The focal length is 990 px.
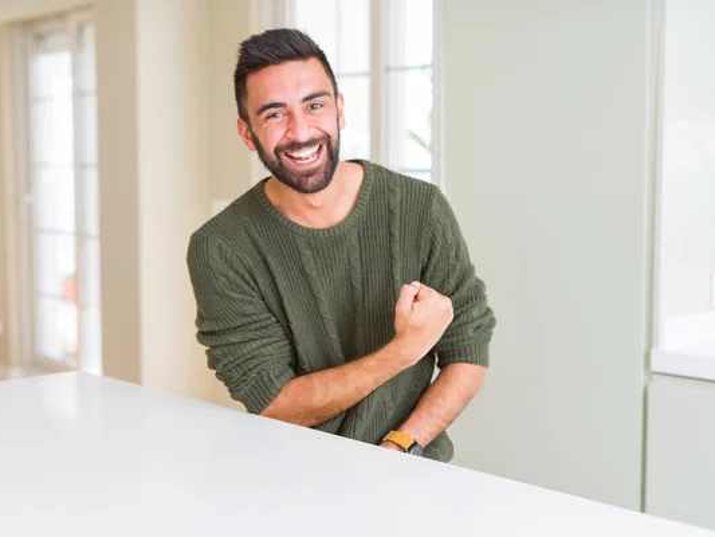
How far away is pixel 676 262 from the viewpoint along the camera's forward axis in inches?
105

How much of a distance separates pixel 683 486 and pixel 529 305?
666 mm

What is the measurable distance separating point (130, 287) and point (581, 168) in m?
2.51

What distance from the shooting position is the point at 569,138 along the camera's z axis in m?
2.79

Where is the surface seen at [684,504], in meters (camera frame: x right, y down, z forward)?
(0.85, 0.61, 2.57)

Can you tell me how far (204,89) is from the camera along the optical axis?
469 cm

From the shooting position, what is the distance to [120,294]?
466 cm

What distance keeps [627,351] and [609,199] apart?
415 millimetres

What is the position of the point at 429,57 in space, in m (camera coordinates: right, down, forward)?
(0.26, -0.77, 3.61)

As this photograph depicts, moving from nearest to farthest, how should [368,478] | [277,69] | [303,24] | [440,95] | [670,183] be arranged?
[368,478], [277,69], [670,183], [440,95], [303,24]

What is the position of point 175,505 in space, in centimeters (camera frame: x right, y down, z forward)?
(-22, 28, 117)

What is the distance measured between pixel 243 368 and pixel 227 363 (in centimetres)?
4

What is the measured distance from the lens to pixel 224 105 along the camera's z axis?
4623 millimetres

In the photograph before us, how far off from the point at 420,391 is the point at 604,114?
1140 mm

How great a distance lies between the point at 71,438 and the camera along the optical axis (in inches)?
58.7

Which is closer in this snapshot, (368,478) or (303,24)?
(368,478)

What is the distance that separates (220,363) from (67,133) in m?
4.18

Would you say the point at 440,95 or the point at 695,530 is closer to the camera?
the point at 695,530

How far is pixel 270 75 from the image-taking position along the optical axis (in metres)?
1.80

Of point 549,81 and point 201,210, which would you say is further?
point 201,210

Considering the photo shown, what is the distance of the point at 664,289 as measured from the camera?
264 cm

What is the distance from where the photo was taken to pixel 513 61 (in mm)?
2916

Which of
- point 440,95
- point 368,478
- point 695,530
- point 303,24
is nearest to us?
point 695,530
